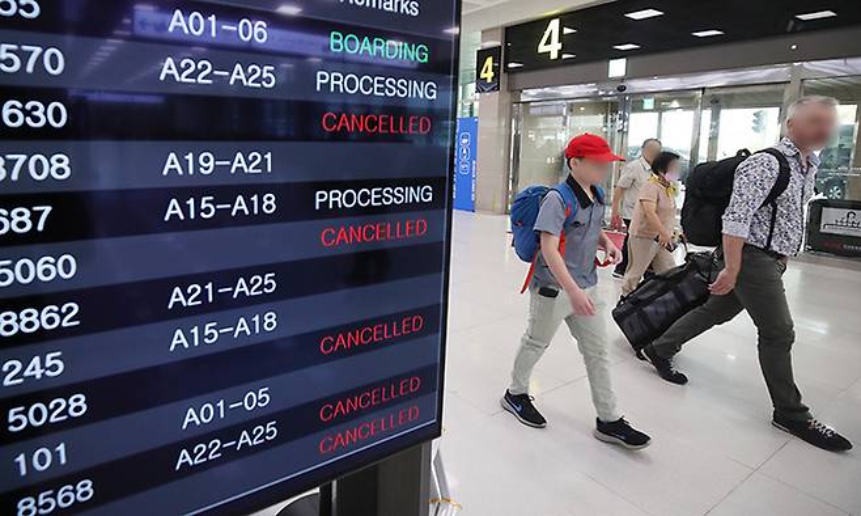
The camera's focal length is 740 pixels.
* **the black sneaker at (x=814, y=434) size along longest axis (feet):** 1.0
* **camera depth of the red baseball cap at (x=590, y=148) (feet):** 8.0
